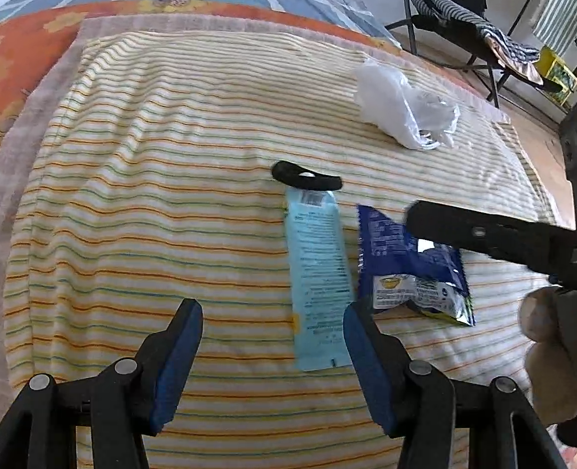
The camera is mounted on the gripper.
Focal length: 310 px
What's nearer the camera in this picture, pixel (309, 455) or pixel (519, 112)?
Answer: pixel (309, 455)
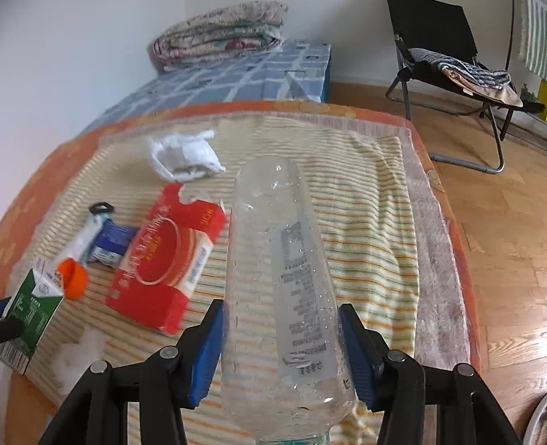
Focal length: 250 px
What's nearer the camera in this picture, pixel (254, 146) or pixel (242, 72)?
Answer: pixel (254, 146)
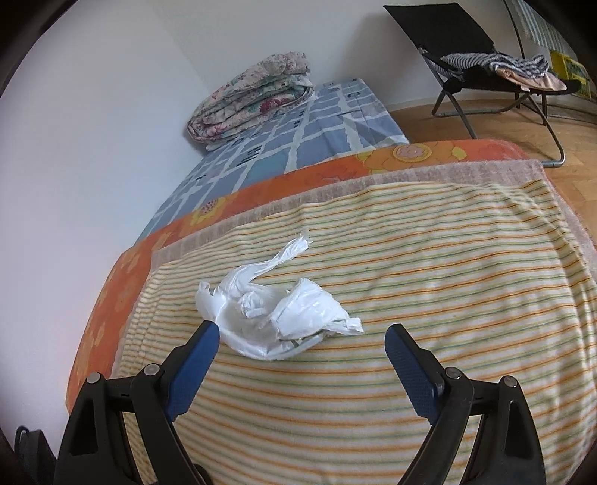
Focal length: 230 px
What's nearer the camera in this picture, pixel (467, 262) or pixel (396, 435)?
Answer: pixel (396, 435)
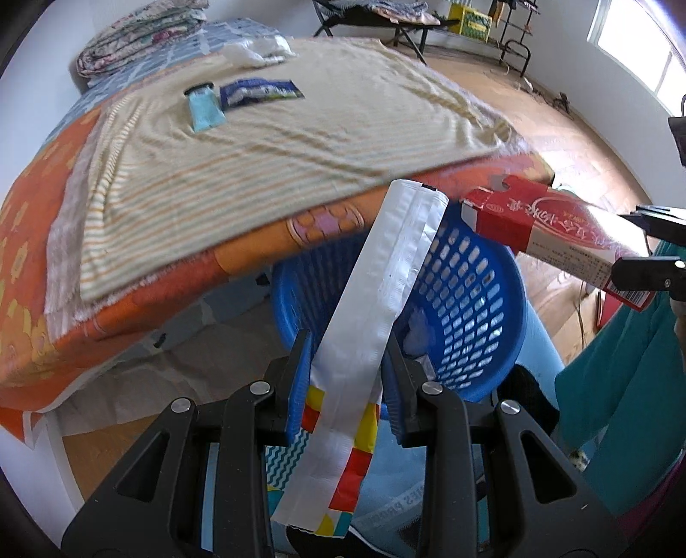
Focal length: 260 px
What's nearer the camera in this picture, pixel (220, 159) or pixel (145, 322)?
Answer: pixel (145, 322)
